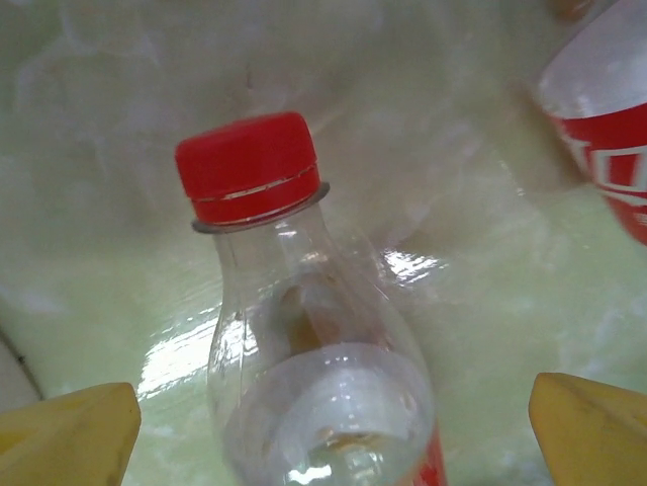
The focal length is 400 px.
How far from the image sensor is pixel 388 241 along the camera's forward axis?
131 millimetres

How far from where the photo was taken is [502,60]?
0.112m

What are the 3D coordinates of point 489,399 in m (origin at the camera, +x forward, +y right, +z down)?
(0.159, 0.066, 0.063)

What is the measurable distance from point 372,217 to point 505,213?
4.5cm

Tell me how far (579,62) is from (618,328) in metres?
0.102

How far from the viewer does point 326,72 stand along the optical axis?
11.1 centimetres

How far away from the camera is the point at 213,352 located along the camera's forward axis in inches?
5.53

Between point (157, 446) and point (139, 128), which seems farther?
point (157, 446)

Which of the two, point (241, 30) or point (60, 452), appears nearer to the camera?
point (60, 452)

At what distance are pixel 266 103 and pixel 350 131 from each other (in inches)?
1.01

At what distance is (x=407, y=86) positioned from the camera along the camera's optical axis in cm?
11.3

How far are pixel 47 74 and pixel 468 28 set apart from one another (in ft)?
0.384

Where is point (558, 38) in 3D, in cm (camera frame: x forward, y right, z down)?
(11.1, 6.6, -5.8)

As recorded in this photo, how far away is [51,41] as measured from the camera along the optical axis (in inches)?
4.09

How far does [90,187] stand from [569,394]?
13.7 cm

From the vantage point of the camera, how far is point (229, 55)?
0.108m

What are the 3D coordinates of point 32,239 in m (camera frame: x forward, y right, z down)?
(0.124, -0.093, -0.001)

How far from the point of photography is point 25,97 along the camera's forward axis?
10.9 cm

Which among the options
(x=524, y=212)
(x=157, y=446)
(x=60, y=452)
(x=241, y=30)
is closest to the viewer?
(x=60, y=452)

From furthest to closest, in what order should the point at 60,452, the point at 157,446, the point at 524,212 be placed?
the point at 157,446 > the point at 524,212 > the point at 60,452

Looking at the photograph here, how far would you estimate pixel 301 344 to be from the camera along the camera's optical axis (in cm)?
12.2

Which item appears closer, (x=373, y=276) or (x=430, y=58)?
(x=430, y=58)

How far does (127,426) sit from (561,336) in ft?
0.486
